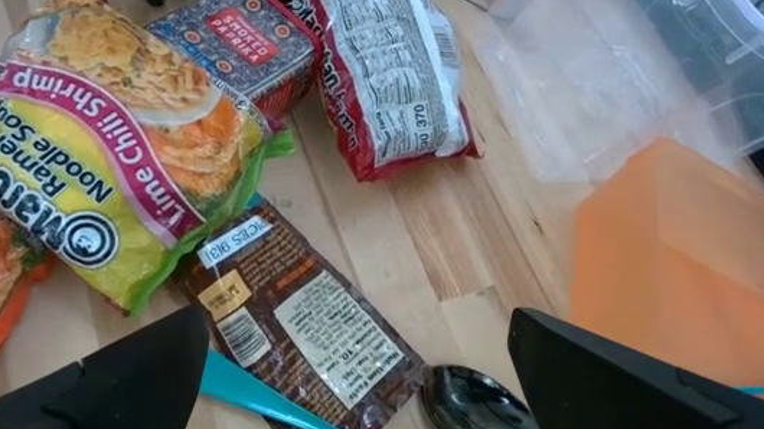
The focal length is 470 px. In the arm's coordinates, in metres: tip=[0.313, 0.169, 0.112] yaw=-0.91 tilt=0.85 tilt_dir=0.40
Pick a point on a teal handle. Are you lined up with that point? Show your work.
Teal handle: pixel (232, 386)
Going straight down, the gripper lands at: (265, 396)
Gap right in the image ≈ -0.015 m
Gap up in the image ≈ 0.003 m
Image right, in the arm's axes = (cos(yaw), sin(yaw)) = (cos(-0.91), sin(-0.91)) = (0.614, -0.790)
Image up, in the arm's axes = (-sin(yaw), cos(yaw)) = (0.790, 0.614)
Move = gap right * image right + gap up * image up = -0.015 * (0.614, -0.790) + 0.003 * (0.790, 0.614) = (-0.007, 0.014) m
Target = tip + move = (0.313, 0.169) + (-0.007, 0.014) = (0.306, 0.183) m
Distance to move = sqrt((-0.007)^2 + 0.014^2) = 0.016 m
Lined up (within 0.02 m)? 0.016 < 0.02, so yes
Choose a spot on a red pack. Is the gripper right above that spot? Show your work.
Red pack: pixel (392, 62)
Going straight down, the gripper lands at: (265, 396)
Gap right in the image ≈ 0.054 m
Gap up in the image ≈ 0.175 m
Image right, in the arm's axes = (cos(yaw), sin(yaw)) = (cos(-0.91), sin(-0.91)) = (0.614, -0.790)
Image up, in the arm's axes = (-sin(yaw), cos(yaw)) = (0.790, 0.614)
Move = gap right * image right + gap up * image up = 0.054 * (0.614, -0.790) + 0.175 * (0.790, 0.614) = (0.171, 0.065) m
Target = tip + move = (0.313, 0.169) + (0.171, 0.065) = (0.484, 0.234) m
Distance to move = sqrt(0.171^2 + 0.065^2) = 0.183 m
Lined up (within 0.02 m)? 0.183 >= 0.02, so no
